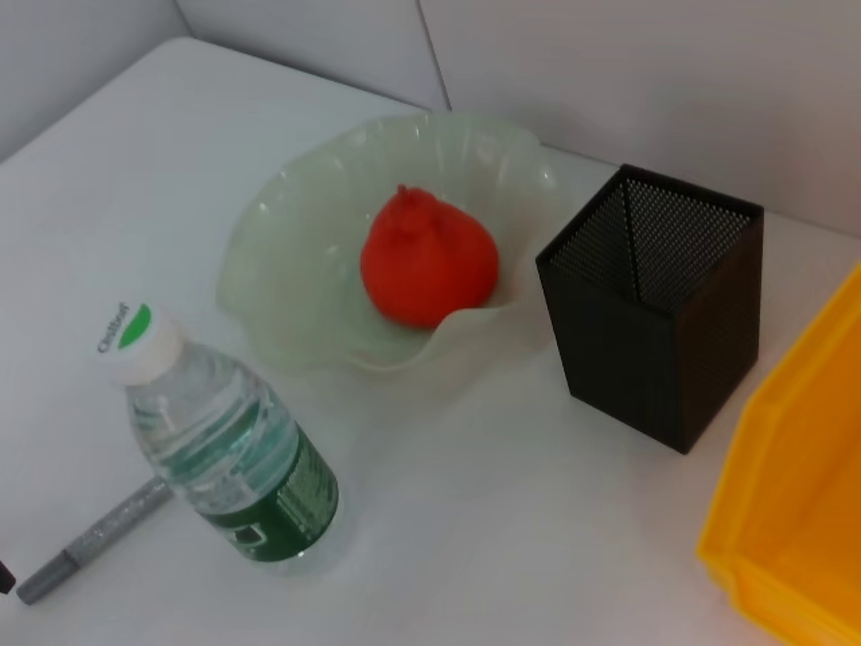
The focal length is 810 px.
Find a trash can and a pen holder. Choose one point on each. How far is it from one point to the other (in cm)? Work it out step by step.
Trash can: at (794, 525), depth: about 36.1 cm
Pen holder: at (658, 316), depth: about 33.0 cm
Difference in the image plane: about 11.3 cm
Depth difference = 36.1 - 33.0 = 3.1 cm
Distance = sqrt(difference in the image plane^2 + depth difference^2) = sqrt(11.3^2 + 3.1^2) = 11.7 cm
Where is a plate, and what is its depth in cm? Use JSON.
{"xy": [269, 229], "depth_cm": 53.7}
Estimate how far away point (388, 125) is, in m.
0.558
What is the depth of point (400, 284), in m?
0.472
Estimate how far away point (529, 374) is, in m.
0.461
